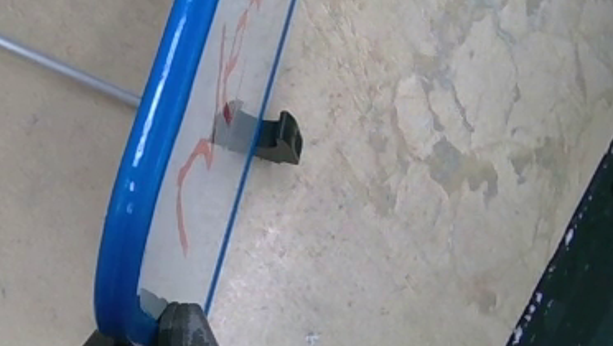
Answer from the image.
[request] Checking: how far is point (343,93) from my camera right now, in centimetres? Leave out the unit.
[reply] 36.4
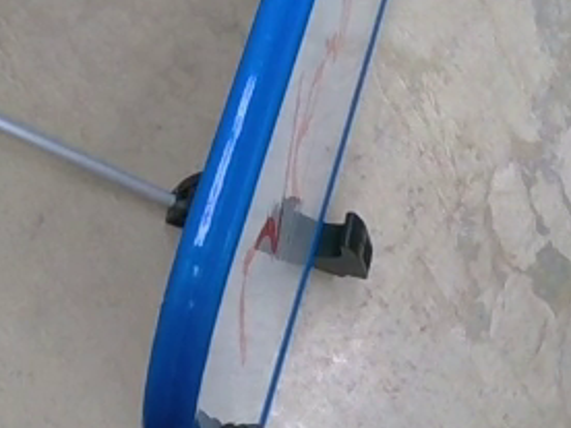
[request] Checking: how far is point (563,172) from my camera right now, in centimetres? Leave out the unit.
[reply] 39.6
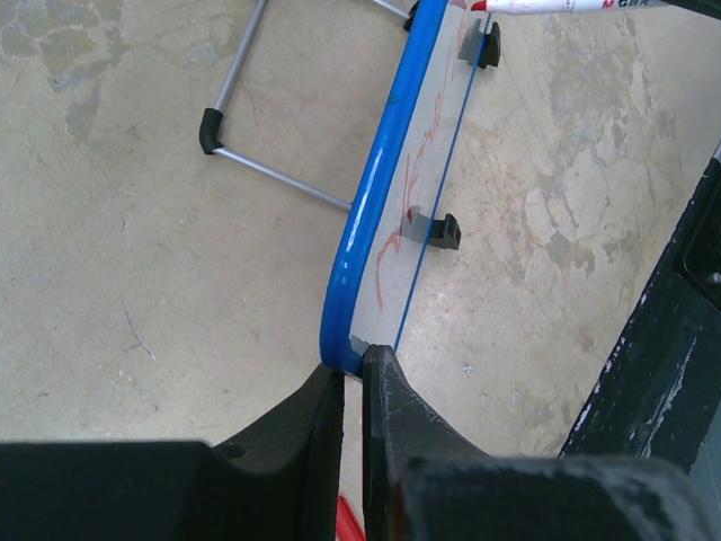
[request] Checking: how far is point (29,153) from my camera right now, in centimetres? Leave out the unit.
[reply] 26.2
